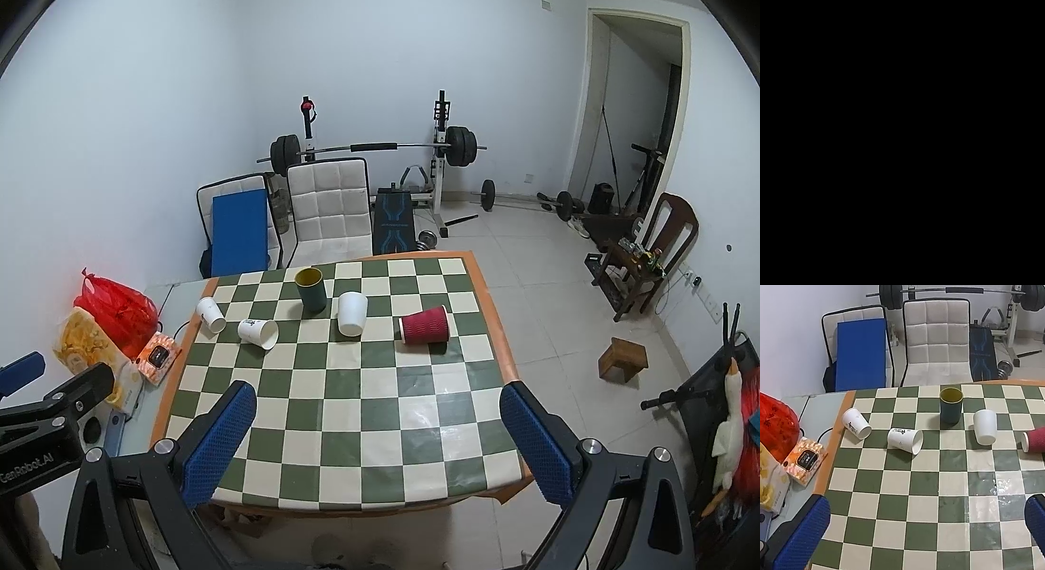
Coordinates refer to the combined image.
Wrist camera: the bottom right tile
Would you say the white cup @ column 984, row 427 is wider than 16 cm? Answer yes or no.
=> No
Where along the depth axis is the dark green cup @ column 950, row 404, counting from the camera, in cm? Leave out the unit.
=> 68.6
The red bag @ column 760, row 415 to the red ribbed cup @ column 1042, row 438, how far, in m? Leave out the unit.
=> 0.849
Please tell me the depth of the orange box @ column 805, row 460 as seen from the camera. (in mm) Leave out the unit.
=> 632
